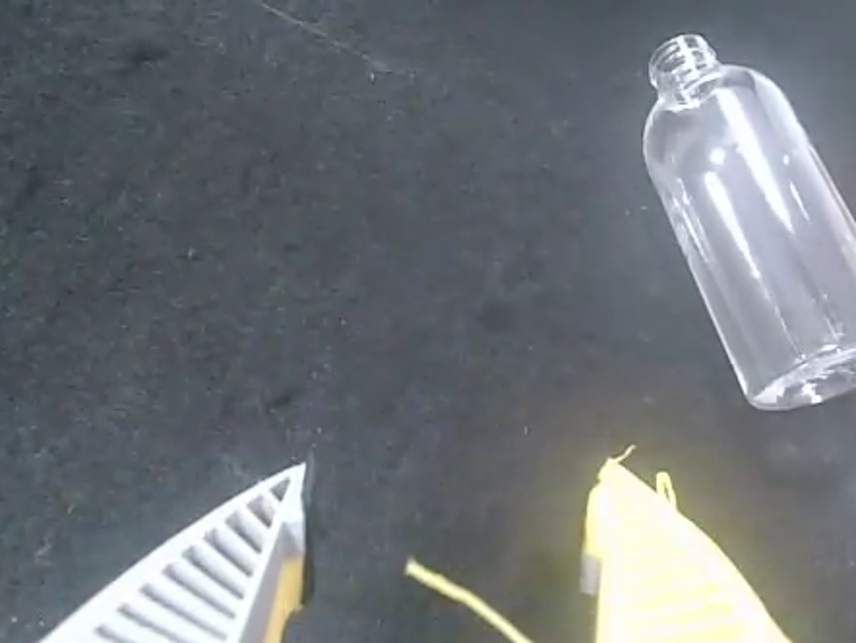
How long is the bare bottle in reality?
(A) 2.9cm
(B) 5.6cm
(C) 20.6cm
(D) 10.7cm
D
